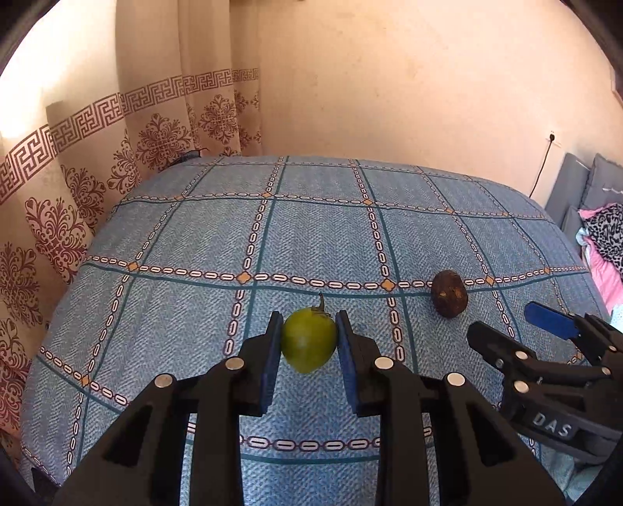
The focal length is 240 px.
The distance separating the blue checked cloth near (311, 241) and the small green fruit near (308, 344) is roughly 145mm.
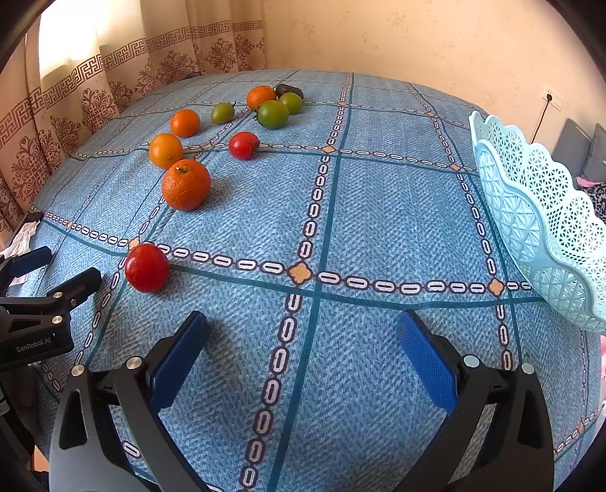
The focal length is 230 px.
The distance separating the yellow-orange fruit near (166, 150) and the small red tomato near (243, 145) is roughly 77mm.
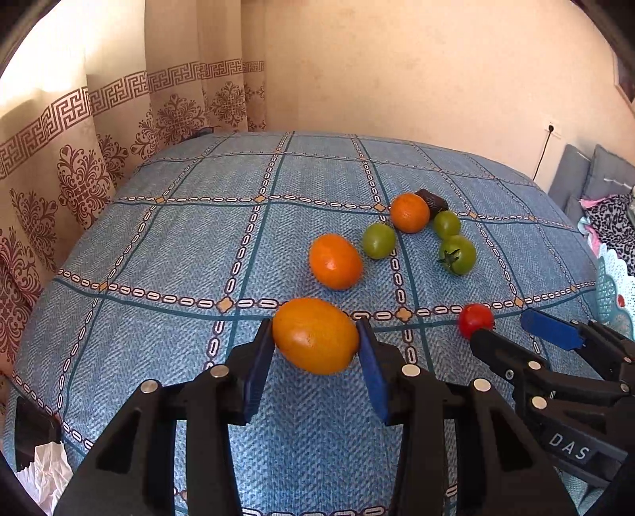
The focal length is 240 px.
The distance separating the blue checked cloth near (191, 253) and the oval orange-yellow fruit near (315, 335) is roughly 142mm.
